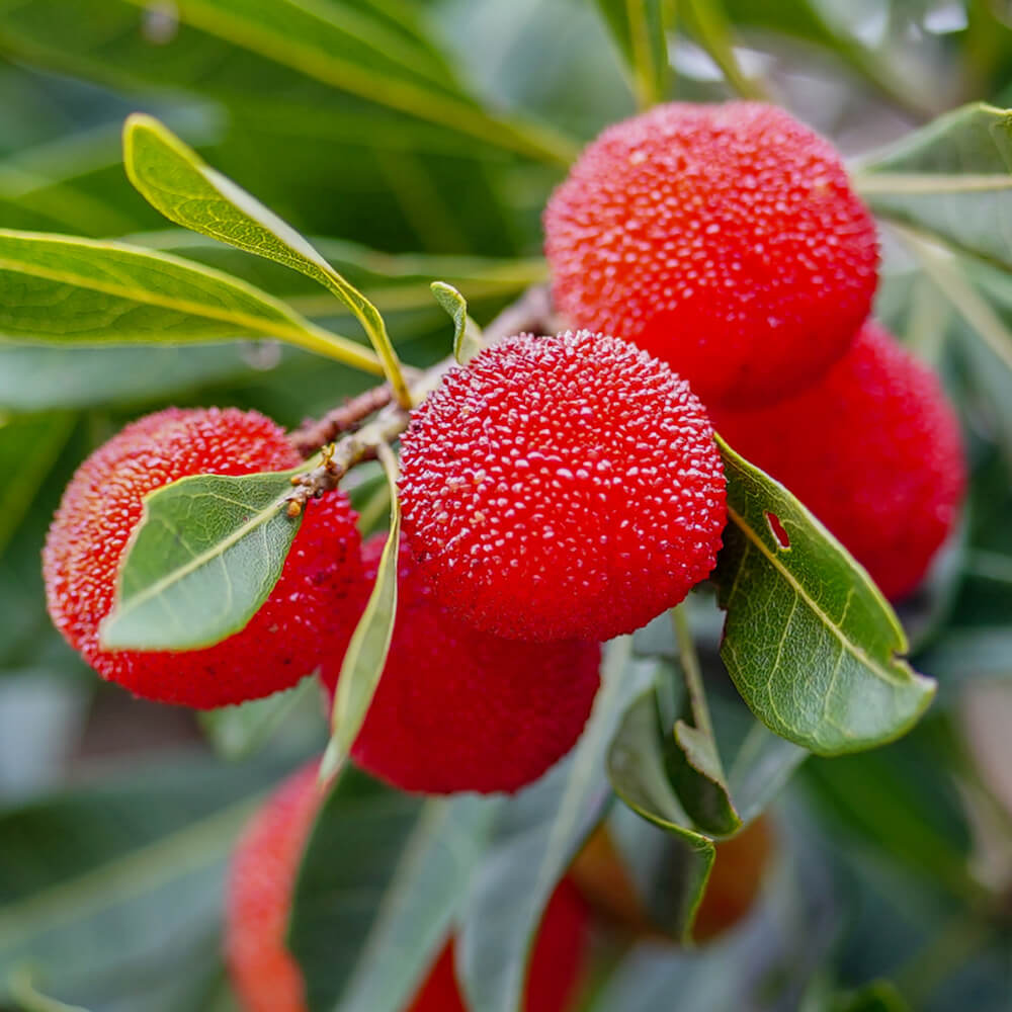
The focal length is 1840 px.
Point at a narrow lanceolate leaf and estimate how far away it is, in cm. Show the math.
Location: (368, 638)
Edge pixels: (329, 777), (393, 452)
Size in pixels = √((393 - 329)² + (777 - 452)²) = 331 px
True size ≈ 2.2 cm
Depth = focal length × true size / size in pixels = 1840 × 2.2 / 331 = 12.2 cm
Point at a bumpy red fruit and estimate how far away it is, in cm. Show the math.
Location: (714, 248)
Edge pixels: (566, 181), (866, 315)
Size in pixels = √((866 - 566)² + (315 - 181)²) = 329 px
True size ≈ 2.7 cm
Depth = focal length × true size / size in pixels = 1840 × 2.7 / 329 = 15.1 cm
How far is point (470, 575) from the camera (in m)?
0.13
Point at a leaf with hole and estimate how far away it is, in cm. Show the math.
Location: (808, 625)
Edge pixels: (720, 440), (871, 744)
Size in pixels = √((871 - 720)² + (744 - 440)²) = 339 px
True size ≈ 2.5 cm
Depth = focal length × true size / size in pixels = 1840 × 2.5 / 339 = 13.6 cm
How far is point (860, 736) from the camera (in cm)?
12.8
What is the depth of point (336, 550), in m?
0.14
